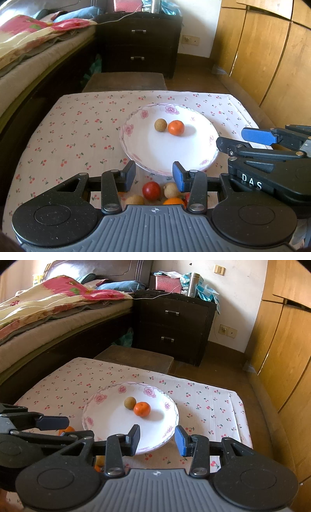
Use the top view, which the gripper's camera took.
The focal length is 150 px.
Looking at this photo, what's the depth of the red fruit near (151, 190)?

0.192 m

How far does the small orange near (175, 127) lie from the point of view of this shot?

0.280 m

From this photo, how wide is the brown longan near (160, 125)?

0.026 m

